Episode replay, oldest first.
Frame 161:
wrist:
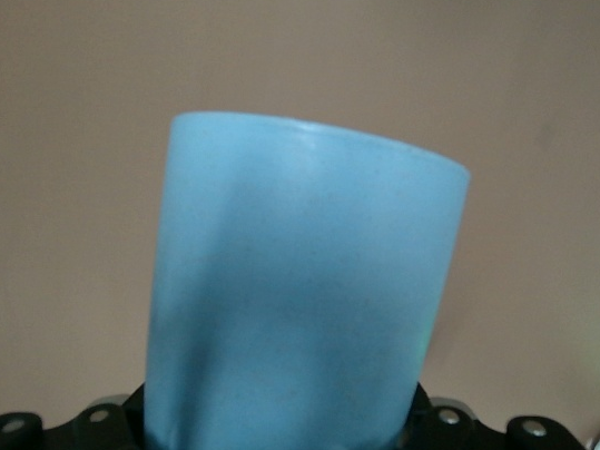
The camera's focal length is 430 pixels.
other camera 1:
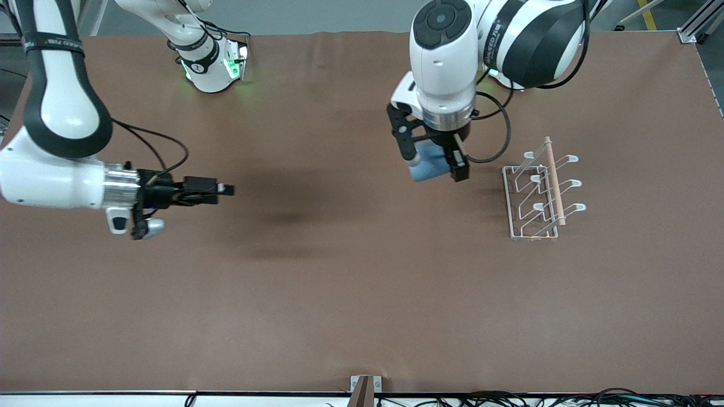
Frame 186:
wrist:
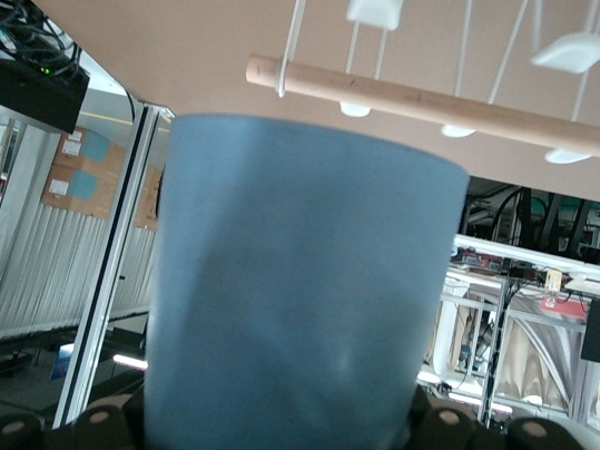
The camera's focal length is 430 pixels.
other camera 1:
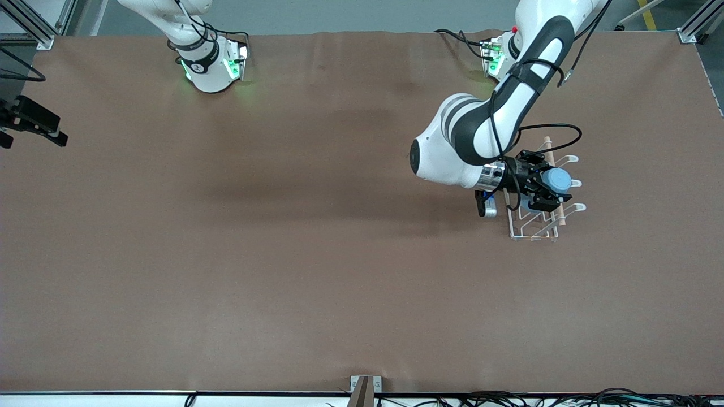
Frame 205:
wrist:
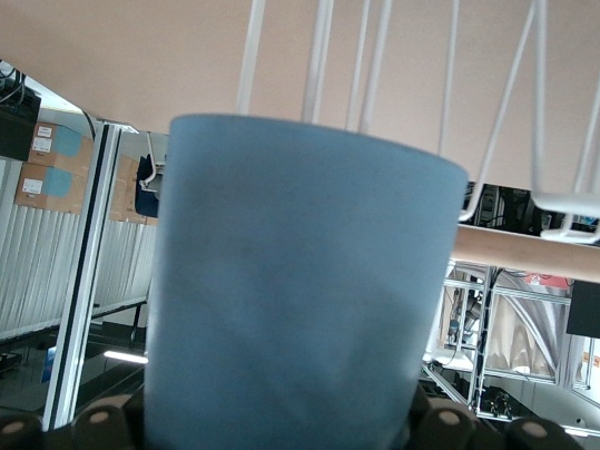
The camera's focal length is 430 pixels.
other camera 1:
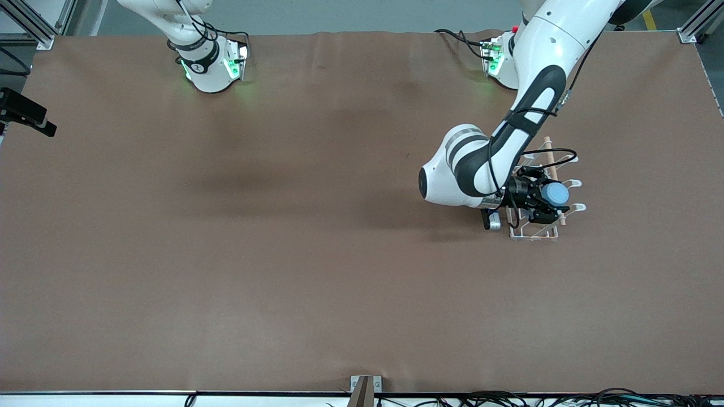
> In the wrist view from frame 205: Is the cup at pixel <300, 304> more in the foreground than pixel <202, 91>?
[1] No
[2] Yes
[2]
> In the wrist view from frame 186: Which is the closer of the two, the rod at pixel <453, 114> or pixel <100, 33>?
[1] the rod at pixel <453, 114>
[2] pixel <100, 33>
[1]
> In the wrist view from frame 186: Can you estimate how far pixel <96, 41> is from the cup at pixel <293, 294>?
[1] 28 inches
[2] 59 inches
[1]
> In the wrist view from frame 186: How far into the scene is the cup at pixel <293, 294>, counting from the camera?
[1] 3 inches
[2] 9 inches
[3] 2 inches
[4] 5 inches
[1]
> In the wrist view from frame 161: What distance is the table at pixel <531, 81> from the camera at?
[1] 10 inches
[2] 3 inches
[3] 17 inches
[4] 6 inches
[3]
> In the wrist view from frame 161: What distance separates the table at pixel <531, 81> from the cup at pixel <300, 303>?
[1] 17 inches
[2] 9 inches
[1]
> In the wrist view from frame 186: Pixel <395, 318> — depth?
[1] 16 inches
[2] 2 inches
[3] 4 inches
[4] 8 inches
[3]
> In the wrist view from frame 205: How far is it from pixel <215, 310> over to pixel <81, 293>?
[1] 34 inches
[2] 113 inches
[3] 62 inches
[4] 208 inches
[1]
